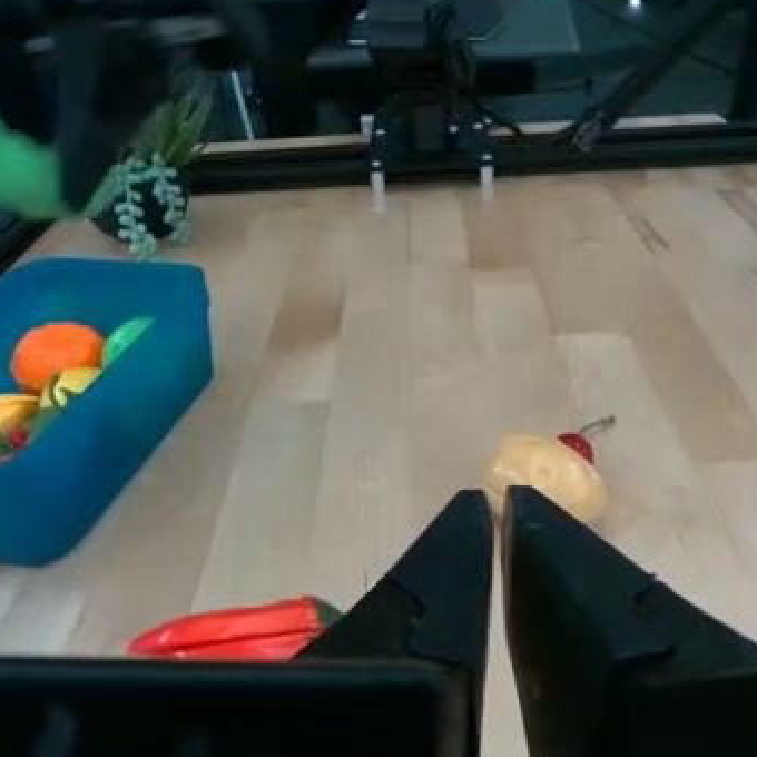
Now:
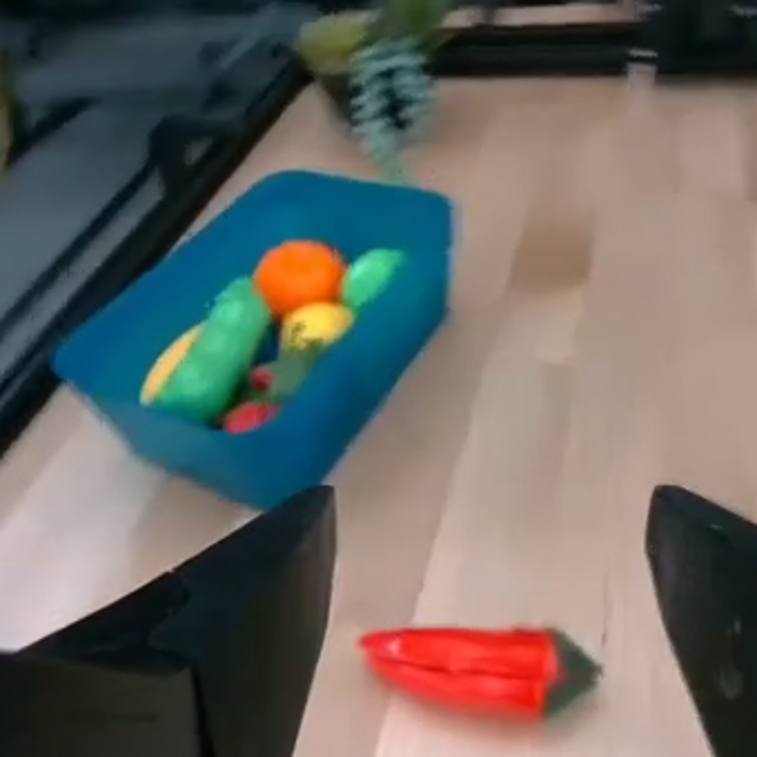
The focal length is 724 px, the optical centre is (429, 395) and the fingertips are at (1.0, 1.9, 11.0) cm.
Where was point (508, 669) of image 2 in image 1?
[276, 627]
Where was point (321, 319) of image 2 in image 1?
[79, 379]
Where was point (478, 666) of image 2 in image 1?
[248, 630]
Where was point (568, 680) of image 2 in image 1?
[329, 626]
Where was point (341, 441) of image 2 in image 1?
[107, 497]
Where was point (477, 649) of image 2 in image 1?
[246, 618]
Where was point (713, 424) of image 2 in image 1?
[449, 426]
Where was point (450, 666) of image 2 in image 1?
[222, 636]
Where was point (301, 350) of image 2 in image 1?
[58, 403]
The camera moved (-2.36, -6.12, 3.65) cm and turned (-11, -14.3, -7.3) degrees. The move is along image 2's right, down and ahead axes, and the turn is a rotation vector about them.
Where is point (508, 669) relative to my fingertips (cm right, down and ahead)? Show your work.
In image 1: (276, 627)
Lens distortion: small
Without the rotation = (276, 627) rotated by (11, 14.3, 7.3) degrees = (444, 468)
Disparity in y = 468 - 669 = -201 px
Pixels from centre = 468 - 395 = 73 px
Depth = (focal length × move down - pixels from centre × move ahead) / disparity = (724 × (-6.12) - 73 × 3.65) / (-201) = (-4430.88 - 266.45) / (-201) = -4697.33 / (-201) = 23.4 cm
Right of the camera = (x - centre x) × depth / focal length = (508 - 429) × 23.4 / 724 = 2.6 cm
Down from the camera = (y - centre y) × depth / focal length = (669 - 395) × 23.4 / 724 = 8.9 cm
Offset = (right, down, depth) - fingertips = (2.6, 8.9, 23.4) - (1.0, 1.9, 11.0) = (1.6, 7.0, 12.4) cm
Would the fingertips close on that exact spot? no
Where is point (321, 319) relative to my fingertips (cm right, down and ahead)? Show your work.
In image 1: (79, 379)
Lens distortion: small
Without the rotation = (79, 379) rotated by (11, 14.3, 7.3) degrees = (289, 213)
Disparity in y = 213 - 319 = -106 px
Pixels from centre = 213 - 395 = -182 px
Depth = (focal length × move down - pixels from centre × move ahead) / disparity = (724 × (-6.12) - (-182) × 3.65) / (-106) = (-4430.88 - (-664.3)) / (-106) = -3766.58 / (-106) = 35.5 cm
Right of the camera = (x - centre x) × depth / focal length = (321 - 429) × 35.5 / 724 = -5.3 cm
Down from the camera = (y - centre y) × depth / focal length = (319 - 395) × 35.5 / 724 = -3.7 cm
Offset = (right, down, depth) - fingertips = (-5.3, -3.7, 35.5) - (1.0, 1.9, 11.0) = (-6.3, -5.6, 24.5) cm
Would the fingertips close on that exact spot? no
